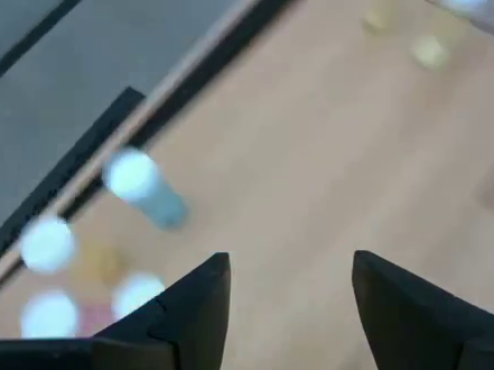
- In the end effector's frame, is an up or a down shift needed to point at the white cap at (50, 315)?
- down
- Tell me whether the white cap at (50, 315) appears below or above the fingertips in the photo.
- below
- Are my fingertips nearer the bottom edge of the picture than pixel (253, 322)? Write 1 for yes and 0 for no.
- 0
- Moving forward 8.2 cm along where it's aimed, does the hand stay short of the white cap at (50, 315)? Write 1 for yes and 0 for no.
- 0
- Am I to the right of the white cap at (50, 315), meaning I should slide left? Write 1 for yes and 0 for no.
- 1
